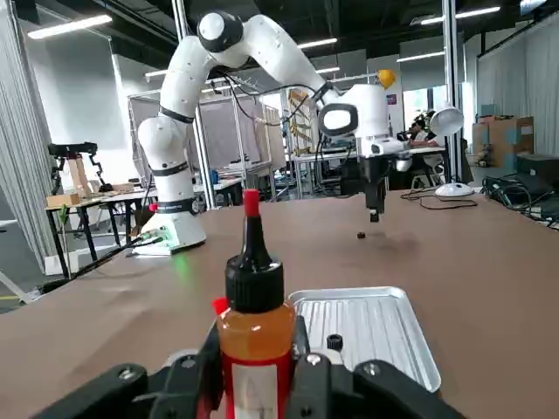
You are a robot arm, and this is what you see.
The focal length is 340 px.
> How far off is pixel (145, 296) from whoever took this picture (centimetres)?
71.1 centimetres.
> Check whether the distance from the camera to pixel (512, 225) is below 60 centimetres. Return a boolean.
False
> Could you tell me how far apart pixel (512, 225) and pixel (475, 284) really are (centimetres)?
39.6 centimetres.
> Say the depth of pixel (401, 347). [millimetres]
433 millimetres.
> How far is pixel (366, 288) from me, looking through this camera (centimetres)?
59.0 centimetres.
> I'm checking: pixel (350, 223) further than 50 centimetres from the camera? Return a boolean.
True
